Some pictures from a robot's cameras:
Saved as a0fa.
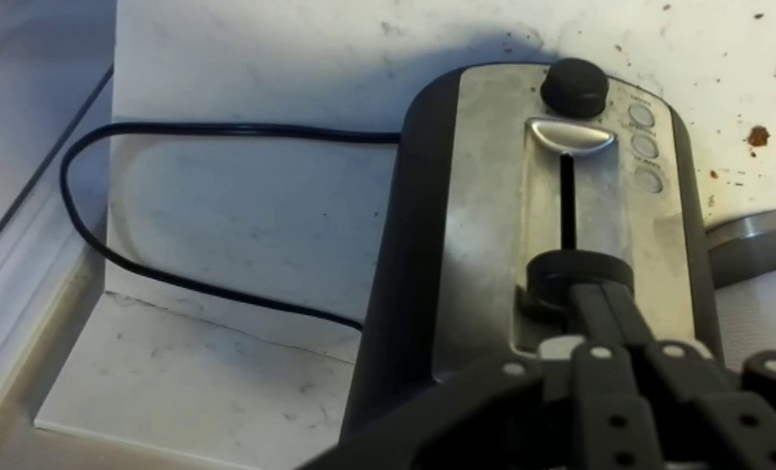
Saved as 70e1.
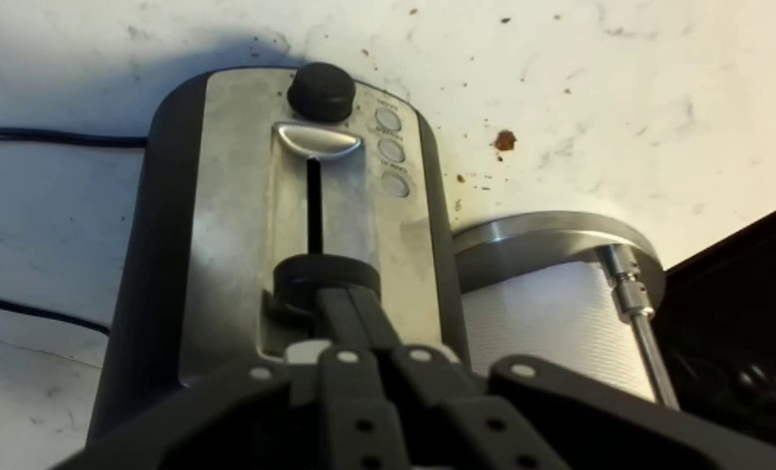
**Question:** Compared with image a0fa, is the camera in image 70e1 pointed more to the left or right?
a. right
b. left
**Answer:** a.

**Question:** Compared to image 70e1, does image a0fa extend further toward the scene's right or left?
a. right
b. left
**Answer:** b.

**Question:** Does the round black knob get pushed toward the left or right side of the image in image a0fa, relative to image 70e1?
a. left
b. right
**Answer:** b.

